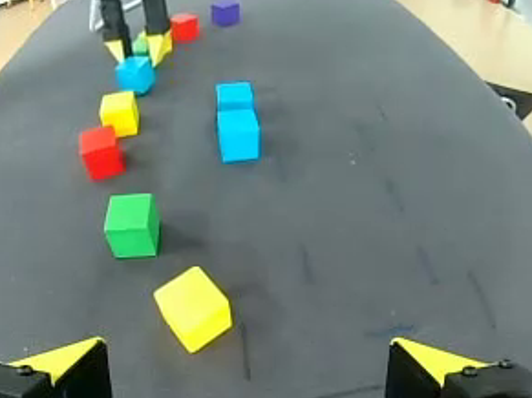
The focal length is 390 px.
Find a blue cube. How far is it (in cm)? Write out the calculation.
Pixel: (236, 123)
Edge pixels: (238, 110), (238, 161)
Span in the image = 161 − 110 = 51 px
Physical span ≈ 4.2 cm
Depth = focal length × physical span ÷ span in the image = 390 × 4.2 ÷ 51 = 32.1 cm
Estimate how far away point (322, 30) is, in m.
0.501
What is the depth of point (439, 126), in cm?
35.0
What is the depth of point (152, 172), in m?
0.305
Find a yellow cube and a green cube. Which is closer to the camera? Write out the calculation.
Yellow cube: at (191, 303), depth ≈ 19.3 cm
Green cube: at (130, 221), depth ≈ 23.1 cm
Depths: 19.3 < 23.1
Closer: yellow cube
